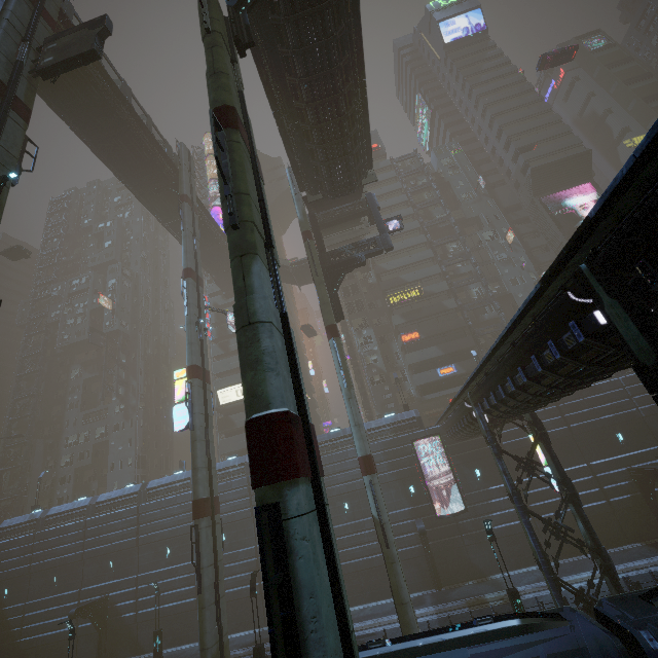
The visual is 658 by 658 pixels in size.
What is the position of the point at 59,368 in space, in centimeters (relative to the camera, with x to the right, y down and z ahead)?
(-4978, 730, 6069)

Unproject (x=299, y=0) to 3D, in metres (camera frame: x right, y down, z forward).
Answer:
(-1.29, -14.45, 14.48)

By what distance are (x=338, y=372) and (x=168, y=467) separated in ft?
168

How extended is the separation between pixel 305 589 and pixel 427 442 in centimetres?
2883

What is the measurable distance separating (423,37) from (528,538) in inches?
3752

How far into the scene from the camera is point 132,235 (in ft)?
233

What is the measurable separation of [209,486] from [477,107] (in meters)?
73.4

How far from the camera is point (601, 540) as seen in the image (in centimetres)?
2589

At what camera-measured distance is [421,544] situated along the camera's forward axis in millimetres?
27922

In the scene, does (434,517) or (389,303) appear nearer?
(434,517)

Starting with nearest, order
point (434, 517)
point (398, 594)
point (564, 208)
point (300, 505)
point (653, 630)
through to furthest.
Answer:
point (300, 505) < point (653, 630) < point (398, 594) < point (434, 517) < point (564, 208)

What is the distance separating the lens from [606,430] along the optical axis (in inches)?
1131

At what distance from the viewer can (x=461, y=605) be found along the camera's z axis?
73.5ft

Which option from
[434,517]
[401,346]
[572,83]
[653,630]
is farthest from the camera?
[572,83]

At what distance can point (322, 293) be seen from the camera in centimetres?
2472

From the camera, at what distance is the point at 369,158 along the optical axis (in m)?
24.7

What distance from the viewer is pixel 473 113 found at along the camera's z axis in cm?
6212

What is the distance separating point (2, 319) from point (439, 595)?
98568mm

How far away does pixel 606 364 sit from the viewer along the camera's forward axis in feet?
30.4

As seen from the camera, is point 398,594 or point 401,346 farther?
point 401,346

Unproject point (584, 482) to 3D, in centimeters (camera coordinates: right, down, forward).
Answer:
(2126, 1279, 2738)

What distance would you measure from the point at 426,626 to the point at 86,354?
66.4 m
